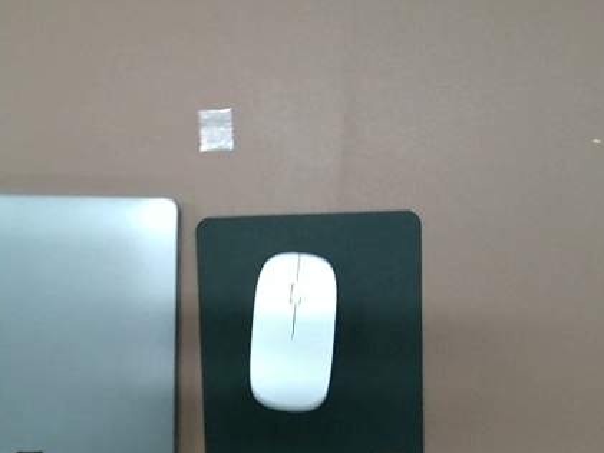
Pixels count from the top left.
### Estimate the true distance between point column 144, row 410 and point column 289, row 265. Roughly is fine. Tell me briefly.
Looks like 15 centimeters.

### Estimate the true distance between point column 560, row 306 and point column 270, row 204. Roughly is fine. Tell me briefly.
Looks like 22 centimeters.

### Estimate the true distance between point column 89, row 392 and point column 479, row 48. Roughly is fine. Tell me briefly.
Looks like 37 centimeters.

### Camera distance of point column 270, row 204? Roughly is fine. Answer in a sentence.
I'd estimate 40 centimeters.

